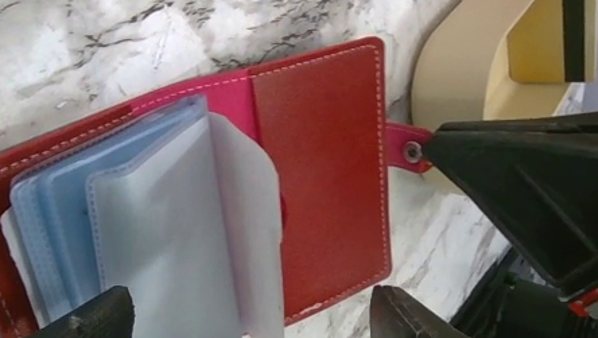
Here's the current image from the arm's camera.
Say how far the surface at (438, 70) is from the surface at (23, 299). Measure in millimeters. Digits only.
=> 225
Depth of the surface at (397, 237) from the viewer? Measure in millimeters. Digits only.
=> 340
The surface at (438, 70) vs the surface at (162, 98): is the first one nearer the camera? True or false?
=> False.
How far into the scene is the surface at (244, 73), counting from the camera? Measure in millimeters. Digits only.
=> 192
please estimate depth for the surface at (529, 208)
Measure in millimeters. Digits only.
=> 242
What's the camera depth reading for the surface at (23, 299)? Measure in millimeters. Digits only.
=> 146
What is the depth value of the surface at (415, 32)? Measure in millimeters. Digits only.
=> 310
